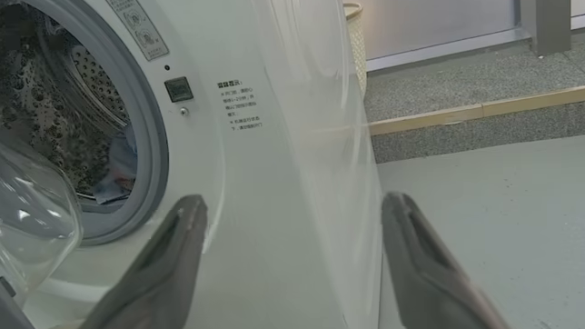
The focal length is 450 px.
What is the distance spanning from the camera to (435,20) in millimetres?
1167

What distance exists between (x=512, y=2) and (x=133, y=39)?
106.2 centimetres

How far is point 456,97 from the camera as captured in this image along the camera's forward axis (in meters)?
1.00

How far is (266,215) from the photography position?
0.44 meters

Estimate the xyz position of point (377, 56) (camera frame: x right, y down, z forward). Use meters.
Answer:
(0.236, -0.301, 1.236)

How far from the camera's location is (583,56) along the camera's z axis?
99.7 centimetres

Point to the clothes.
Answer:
(119, 169)

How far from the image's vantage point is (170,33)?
1.215 feet

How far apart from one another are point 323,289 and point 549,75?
31.70 inches

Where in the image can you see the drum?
(23,81)

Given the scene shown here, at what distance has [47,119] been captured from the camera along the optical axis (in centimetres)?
77.3

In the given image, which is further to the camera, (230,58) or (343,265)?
(343,265)

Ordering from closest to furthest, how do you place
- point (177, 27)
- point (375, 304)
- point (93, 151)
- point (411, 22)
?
point (177, 27) < point (375, 304) < point (93, 151) < point (411, 22)

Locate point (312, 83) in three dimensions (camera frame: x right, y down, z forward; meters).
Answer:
(0.021, -0.087, 0.475)

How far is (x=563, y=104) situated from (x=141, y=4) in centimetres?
88.4

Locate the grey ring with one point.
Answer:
[158, 153]

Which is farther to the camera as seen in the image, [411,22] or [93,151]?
[411,22]

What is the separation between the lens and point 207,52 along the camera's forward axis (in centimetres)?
35.5

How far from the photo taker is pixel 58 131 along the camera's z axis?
0.79 metres

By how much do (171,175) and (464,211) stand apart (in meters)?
0.60
